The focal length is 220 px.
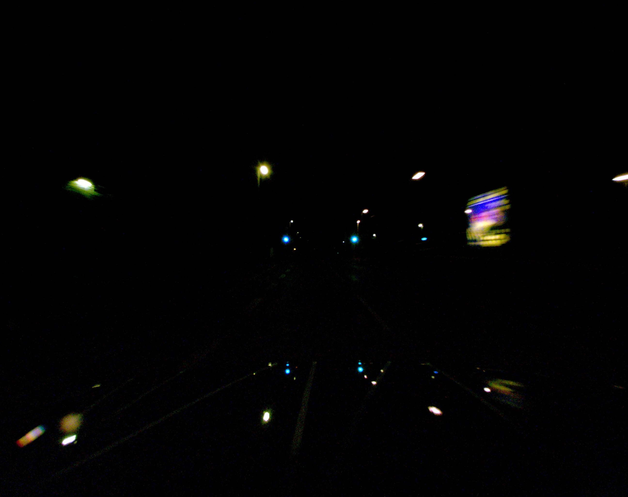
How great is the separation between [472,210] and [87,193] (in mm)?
24032

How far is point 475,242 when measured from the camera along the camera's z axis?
667cm

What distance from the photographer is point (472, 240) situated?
6842mm

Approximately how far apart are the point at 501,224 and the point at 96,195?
2480cm

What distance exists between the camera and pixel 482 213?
254 inches

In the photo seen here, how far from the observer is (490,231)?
20.0 ft

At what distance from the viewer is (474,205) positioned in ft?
22.1

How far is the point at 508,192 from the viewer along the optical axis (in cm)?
555

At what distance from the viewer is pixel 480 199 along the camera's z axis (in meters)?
6.48

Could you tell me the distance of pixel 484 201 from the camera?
632 centimetres

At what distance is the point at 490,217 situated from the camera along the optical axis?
240 inches

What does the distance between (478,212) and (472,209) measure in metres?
0.30

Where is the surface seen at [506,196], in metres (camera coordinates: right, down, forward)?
(4.82, -1.36, 5.56)

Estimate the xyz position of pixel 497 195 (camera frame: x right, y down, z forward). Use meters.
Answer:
(4.86, -1.48, 5.90)

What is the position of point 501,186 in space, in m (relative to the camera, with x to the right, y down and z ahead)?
(4.82, -1.66, 5.70)
